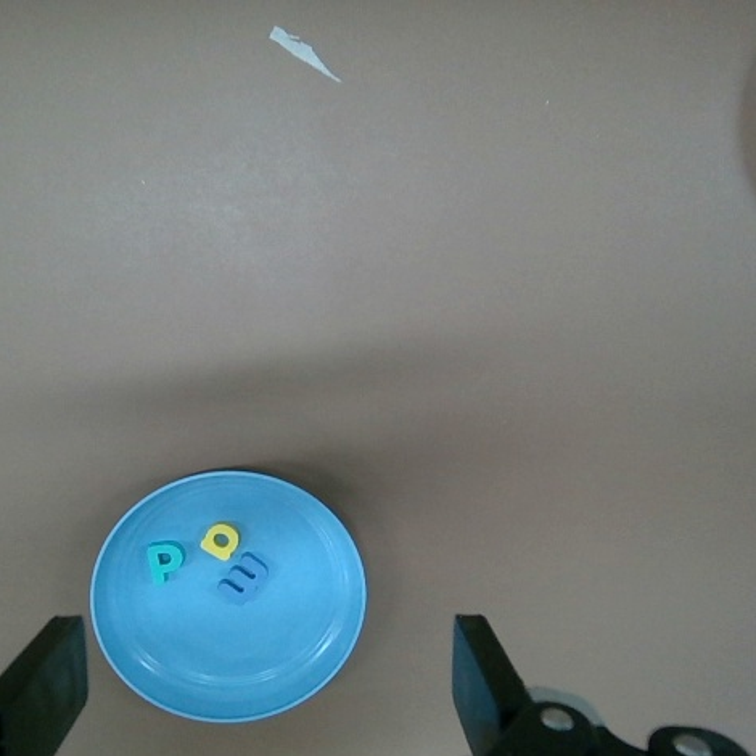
[request] Is the blue plate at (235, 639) positioned less than 20 cm from the arm's fingertips? True or false?
[reply] False.
